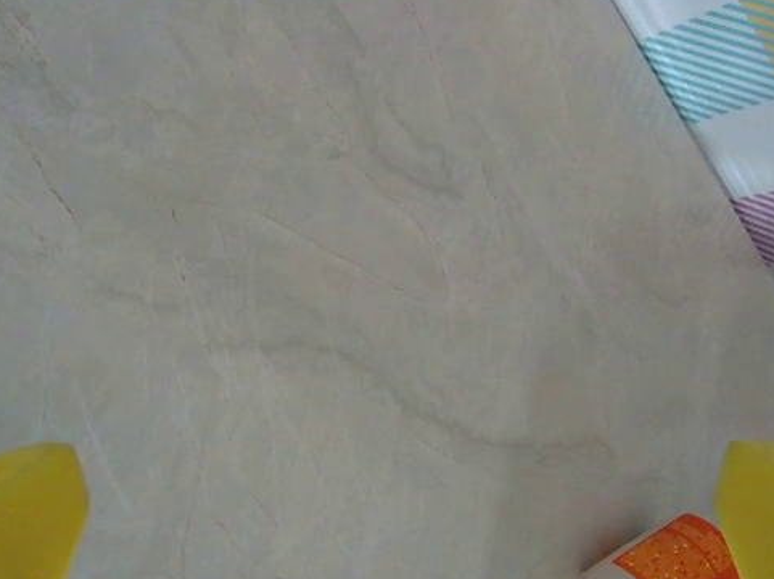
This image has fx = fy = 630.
The side offset from the fingertips to the orange label works out to 16.7 centimeters right.
Going by the hand-eye camera, the hand must shift toward the orange label down.
The gripper's remaining advance to be level with the orange label is 17.6 centimeters.
